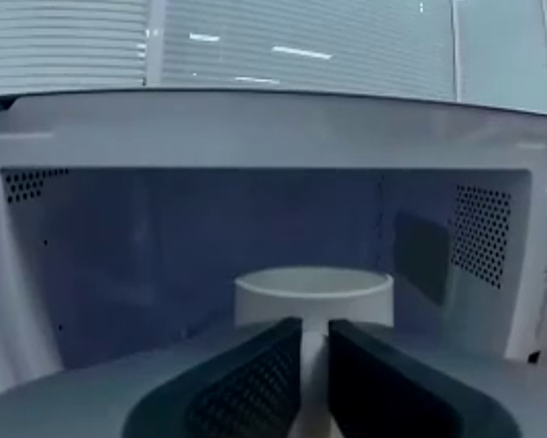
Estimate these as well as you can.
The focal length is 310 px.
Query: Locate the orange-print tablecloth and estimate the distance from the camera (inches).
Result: Not in frame.
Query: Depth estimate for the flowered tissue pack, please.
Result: Can't see any flowered tissue pack.
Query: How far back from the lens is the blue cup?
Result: Can't see any blue cup.
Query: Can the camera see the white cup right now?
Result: Yep.
